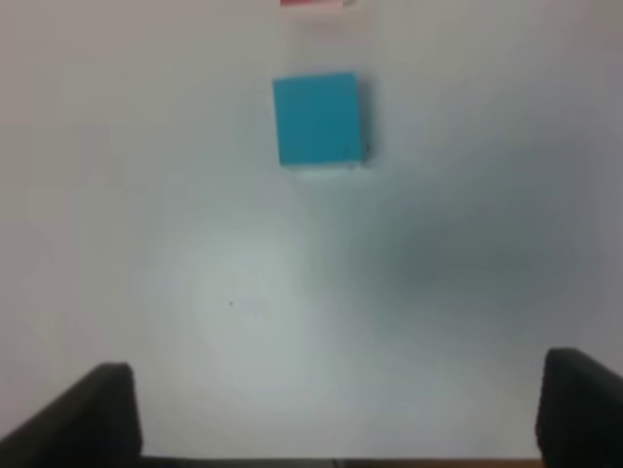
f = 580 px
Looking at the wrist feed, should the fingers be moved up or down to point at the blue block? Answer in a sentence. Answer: To aim directly at the blue block, the end effector must shift, in its own camera frame, up.
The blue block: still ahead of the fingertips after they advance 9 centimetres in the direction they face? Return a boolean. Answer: True
